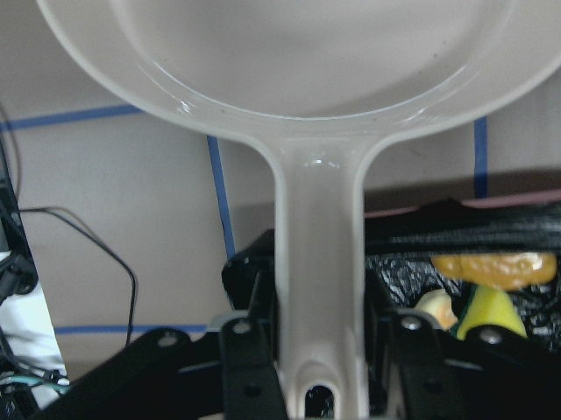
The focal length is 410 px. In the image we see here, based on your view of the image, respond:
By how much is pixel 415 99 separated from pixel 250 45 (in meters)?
0.084

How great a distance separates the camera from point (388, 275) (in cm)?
39.0

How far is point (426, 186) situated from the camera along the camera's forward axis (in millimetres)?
390

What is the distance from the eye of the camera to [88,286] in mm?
491

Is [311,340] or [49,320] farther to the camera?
[49,320]

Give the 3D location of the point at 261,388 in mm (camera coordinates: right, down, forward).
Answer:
(-5, 38, 85)

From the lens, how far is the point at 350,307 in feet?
0.450

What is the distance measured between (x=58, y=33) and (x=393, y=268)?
1.068 ft

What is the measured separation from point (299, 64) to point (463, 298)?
289 millimetres

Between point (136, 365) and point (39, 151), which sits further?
point (39, 151)

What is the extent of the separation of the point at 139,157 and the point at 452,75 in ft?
1.079

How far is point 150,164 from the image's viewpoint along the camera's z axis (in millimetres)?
424

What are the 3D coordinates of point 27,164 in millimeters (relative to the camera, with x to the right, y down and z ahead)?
(-287, -48, 452)

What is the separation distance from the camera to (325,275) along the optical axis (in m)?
0.139

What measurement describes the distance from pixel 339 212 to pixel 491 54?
0.105 metres

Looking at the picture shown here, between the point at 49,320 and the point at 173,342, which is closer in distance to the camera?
the point at 173,342

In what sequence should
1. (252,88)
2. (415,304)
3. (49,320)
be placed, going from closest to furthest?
(252,88)
(415,304)
(49,320)

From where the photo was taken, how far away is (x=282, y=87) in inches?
7.95

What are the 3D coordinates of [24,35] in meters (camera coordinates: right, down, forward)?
(-0.259, -0.171, 0.402)

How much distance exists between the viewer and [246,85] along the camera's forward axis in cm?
20.0

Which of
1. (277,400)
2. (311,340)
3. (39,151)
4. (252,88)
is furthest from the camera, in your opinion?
(39,151)

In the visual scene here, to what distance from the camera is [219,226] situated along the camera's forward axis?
17.20 inches

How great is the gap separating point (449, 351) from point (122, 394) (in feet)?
0.262
